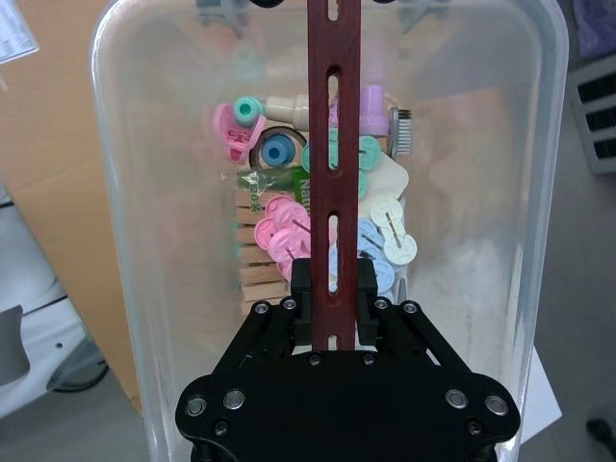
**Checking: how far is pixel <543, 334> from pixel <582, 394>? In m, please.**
approx. 0.27 metres

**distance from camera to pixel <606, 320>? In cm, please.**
approx. 125 centimetres

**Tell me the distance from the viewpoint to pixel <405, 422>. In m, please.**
approx. 0.10 metres

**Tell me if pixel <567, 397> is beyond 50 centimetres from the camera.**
yes

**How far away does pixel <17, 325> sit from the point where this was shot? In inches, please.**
approx. 18 inches

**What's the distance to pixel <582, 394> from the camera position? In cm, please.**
approx. 125 centimetres

